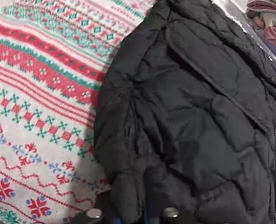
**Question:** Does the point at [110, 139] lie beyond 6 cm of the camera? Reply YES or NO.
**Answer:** YES

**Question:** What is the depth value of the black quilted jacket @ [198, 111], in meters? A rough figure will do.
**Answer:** 0.15 m

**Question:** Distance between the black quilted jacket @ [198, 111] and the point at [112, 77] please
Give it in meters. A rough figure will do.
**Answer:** 0.08 m

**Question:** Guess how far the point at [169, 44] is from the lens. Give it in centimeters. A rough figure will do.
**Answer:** 17 cm

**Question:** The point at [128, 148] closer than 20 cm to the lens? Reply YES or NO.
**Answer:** YES

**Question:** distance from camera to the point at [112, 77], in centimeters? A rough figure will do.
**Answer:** 14 cm

